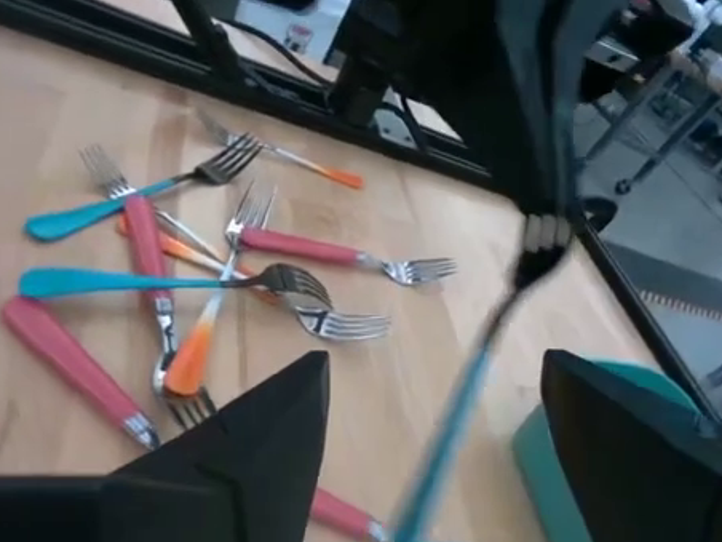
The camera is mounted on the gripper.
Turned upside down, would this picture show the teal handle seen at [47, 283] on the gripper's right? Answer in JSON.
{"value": "yes"}
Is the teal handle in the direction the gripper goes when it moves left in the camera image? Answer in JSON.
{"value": "yes"}
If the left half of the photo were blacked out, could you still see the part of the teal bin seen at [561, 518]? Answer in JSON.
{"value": "yes"}
